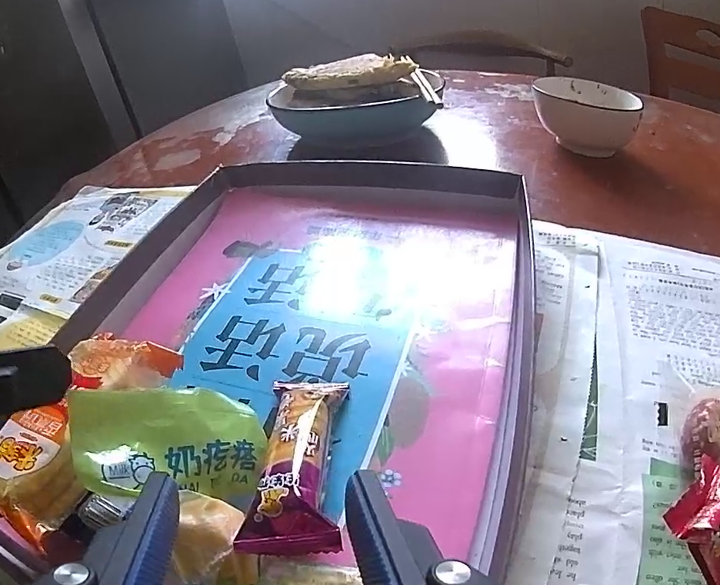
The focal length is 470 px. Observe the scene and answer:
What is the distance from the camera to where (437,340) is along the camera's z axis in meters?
0.23

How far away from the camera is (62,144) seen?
86.8cm

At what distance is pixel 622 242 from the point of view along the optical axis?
0.30 meters

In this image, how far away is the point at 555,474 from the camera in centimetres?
17.5

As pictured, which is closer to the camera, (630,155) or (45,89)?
(630,155)

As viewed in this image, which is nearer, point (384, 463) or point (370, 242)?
point (384, 463)

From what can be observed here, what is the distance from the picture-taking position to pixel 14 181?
0.96 meters

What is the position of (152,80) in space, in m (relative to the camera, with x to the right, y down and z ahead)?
(-0.448, -0.512, 0.944)

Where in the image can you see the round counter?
(678,185)

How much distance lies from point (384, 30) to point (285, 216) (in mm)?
1146

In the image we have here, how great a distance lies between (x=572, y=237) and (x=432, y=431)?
0.607ft

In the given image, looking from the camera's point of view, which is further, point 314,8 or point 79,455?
point 314,8

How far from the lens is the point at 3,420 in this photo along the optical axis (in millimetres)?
174

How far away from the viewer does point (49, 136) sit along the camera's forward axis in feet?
2.81

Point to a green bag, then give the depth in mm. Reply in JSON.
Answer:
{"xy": [155, 447], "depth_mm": 142}

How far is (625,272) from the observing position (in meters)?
0.27

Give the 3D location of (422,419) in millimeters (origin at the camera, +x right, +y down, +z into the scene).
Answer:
(27, 52, 192)

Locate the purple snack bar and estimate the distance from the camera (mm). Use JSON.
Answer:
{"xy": [298, 470], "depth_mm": 144}

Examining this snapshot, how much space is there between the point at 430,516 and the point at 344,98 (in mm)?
405

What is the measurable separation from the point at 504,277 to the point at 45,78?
38.80 inches
